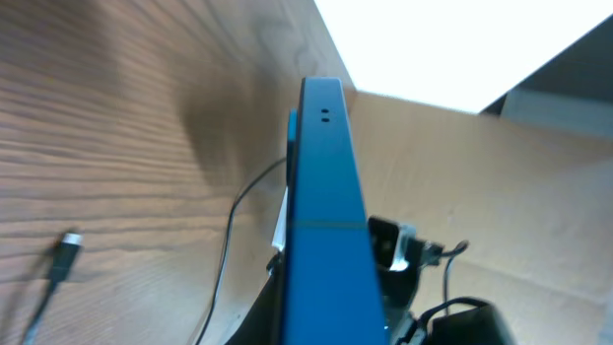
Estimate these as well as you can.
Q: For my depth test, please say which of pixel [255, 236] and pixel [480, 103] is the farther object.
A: Pixel [480, 103].
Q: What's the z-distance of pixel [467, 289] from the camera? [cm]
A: About 89.5 centimetres.
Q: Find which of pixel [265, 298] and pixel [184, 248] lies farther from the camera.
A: Pixel [184, 248].
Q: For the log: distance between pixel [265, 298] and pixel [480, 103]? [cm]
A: About 88.1 centimetres.
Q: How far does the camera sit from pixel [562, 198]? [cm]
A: About 82.2 centimetres.
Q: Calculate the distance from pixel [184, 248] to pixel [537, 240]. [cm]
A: About 90.3 centimetres.
